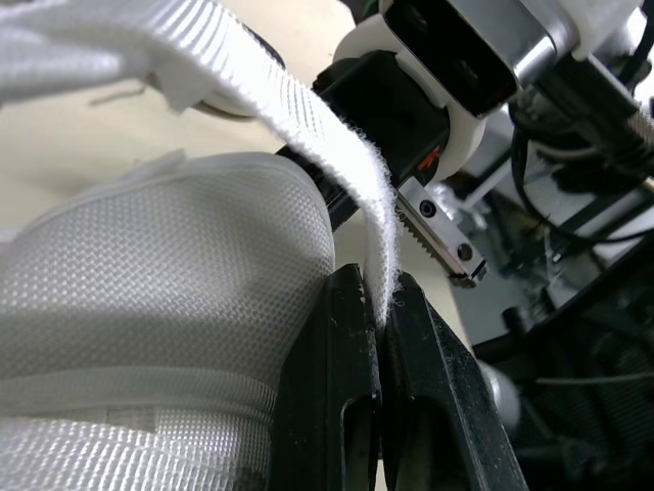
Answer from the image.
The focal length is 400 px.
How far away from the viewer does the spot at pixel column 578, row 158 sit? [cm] 23.9 cm
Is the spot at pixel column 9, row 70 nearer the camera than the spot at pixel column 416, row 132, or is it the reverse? the spot at pixel column 9, row 70
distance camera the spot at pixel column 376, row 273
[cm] 7.9 cm
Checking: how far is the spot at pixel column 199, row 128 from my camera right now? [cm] 22.8 cm
